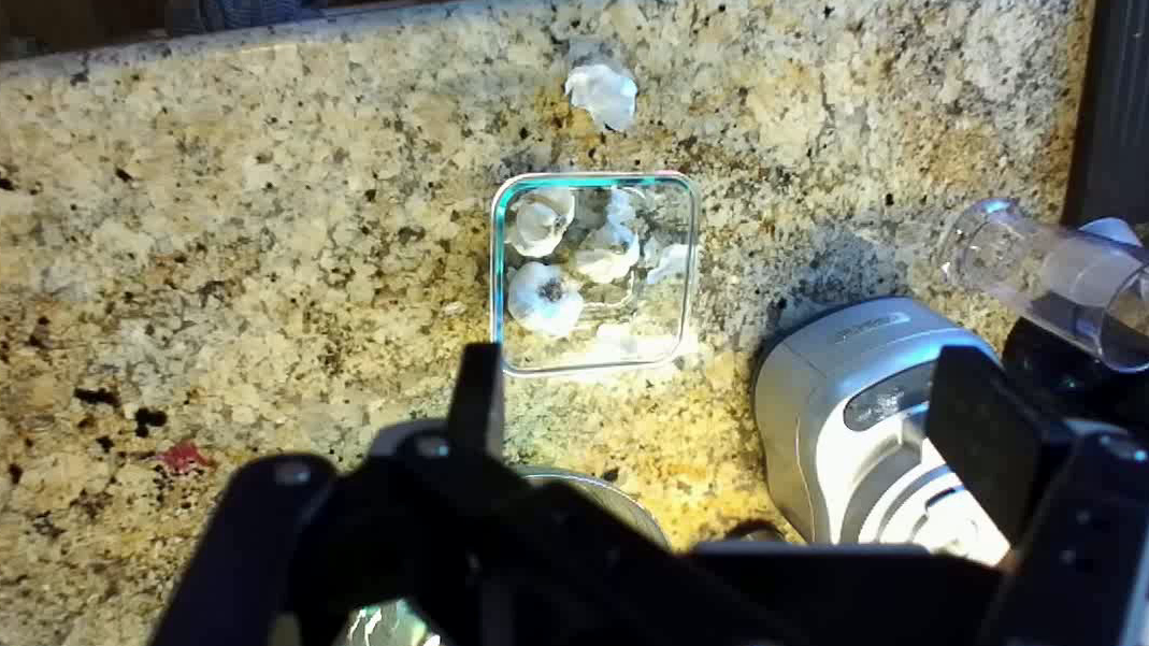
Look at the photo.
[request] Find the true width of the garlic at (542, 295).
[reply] 6.1 centimetres
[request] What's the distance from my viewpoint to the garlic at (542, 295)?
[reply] 63.1 centimetres
